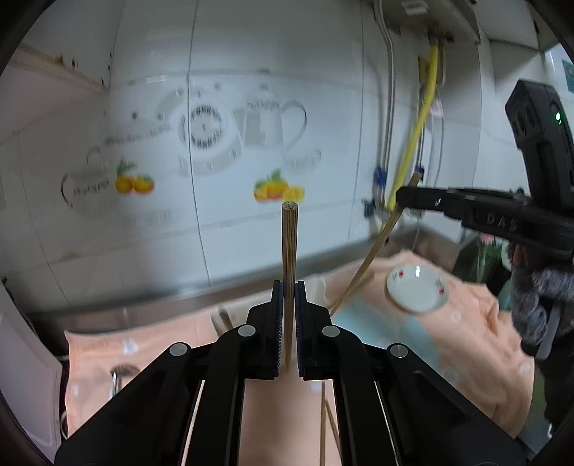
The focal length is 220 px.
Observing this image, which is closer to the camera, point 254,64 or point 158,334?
point 254,64

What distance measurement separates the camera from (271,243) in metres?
0.425

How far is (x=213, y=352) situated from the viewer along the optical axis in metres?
0.066

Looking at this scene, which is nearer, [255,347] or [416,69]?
[255,347]

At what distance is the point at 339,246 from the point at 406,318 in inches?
9.68

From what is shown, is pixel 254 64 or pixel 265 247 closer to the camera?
pixel 254 64

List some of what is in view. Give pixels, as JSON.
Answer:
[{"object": "brown wooden chopstick", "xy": [289, 247]}, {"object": "peach-orange cloth", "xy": [477, 344]}, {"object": "white tiled wall", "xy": [108, 108]}]

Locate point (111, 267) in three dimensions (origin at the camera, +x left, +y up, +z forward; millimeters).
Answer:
(310, -63, 289)

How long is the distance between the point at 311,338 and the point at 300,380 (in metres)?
0.332

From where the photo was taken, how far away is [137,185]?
266mm

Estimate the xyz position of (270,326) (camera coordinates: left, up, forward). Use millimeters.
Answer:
(8, -39, 85)

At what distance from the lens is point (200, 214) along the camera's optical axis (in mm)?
336

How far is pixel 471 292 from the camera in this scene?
433mm

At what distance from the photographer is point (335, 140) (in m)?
0.390

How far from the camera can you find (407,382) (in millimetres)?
50

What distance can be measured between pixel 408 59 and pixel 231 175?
526mm

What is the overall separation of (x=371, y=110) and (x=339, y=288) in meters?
0.418

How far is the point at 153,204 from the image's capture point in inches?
11.47
